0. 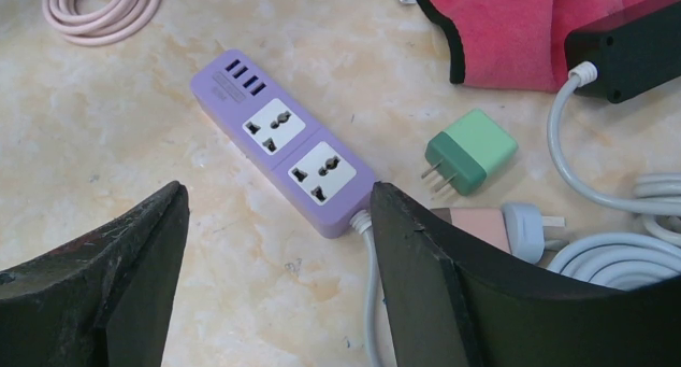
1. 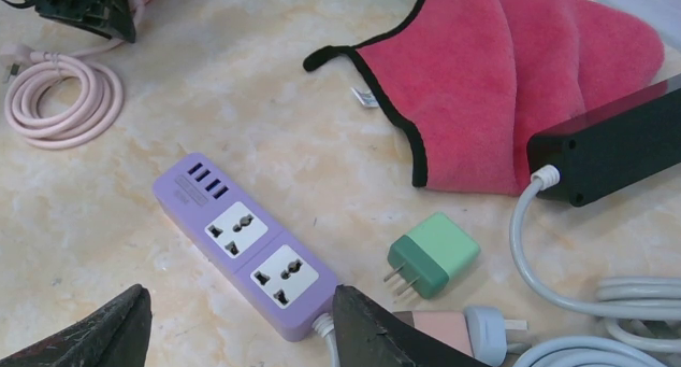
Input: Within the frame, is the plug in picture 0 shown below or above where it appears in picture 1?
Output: Above
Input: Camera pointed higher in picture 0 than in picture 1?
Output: No
